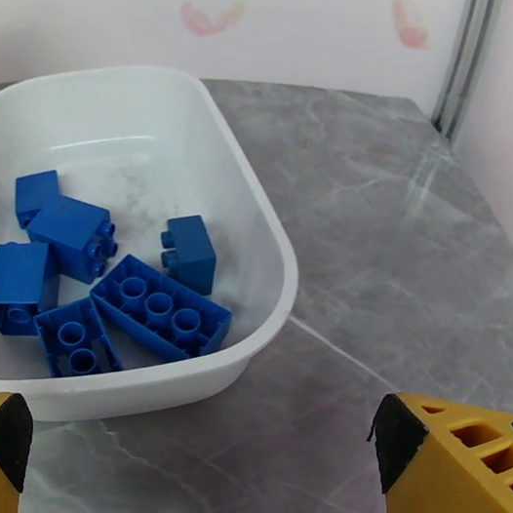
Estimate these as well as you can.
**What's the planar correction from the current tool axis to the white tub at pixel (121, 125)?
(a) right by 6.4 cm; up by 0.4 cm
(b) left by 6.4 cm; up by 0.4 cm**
b

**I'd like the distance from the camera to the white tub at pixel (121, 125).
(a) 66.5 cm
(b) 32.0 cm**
b

